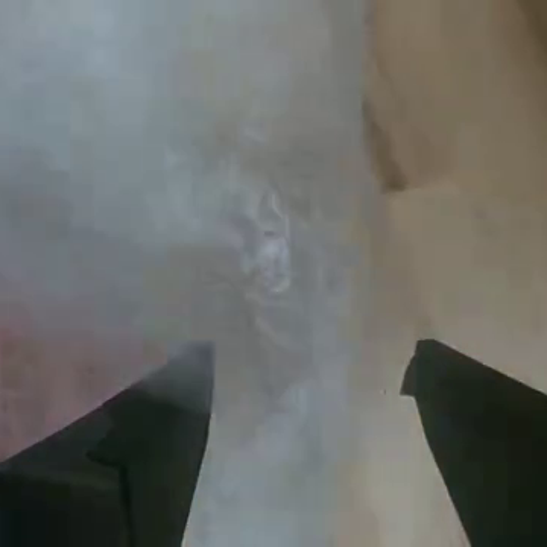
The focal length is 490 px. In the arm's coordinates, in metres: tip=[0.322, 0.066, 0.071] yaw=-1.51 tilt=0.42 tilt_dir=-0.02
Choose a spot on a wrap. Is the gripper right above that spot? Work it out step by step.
Wrap: at (84, 183)
Going straight down, the gripper lands at: (286, 336)
Gap right in the image ~ -0.076 m
Gap up in the image ~ 0.057 m
Image right, in the arm's axes = (cos(yaw), sin(yaw)) = (cos(-1.51), sin(-1.51)) = (0.061, -0.998)
Image up, in the arm's axes = (-sin(yaw), cos(yaw)) = (0.998, 0.061)
Move = gap right * image right + gap up * image up = -0.076 * (0.061, -0.998) + 0.057 * (0.998, 0.061) = (0.052, 0.079) m
Target = tip + move = (0.322, 0.066) + (0.052, 0.079) = (0.374, 0.145) m
Distance to move = sqrt(0.052**2 + 0.079**2) = 0.095 m
Lined up (within 0.02 m)? 0.095 >= 0.02, so no
